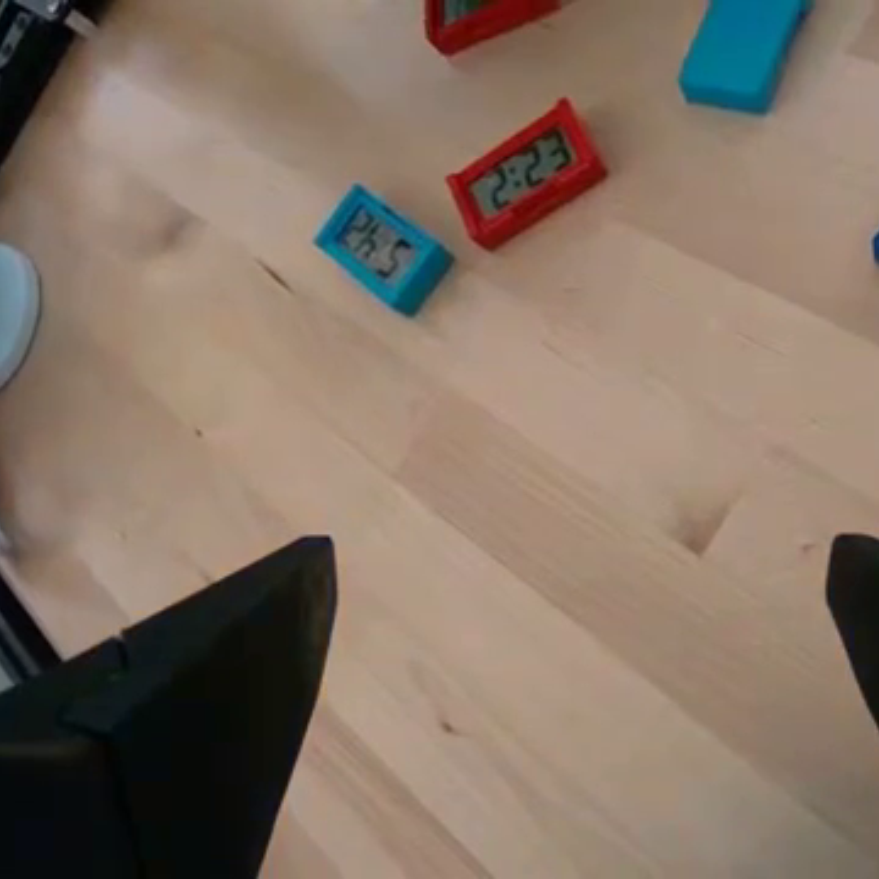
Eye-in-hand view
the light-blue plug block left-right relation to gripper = Right
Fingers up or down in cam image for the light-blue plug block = Up
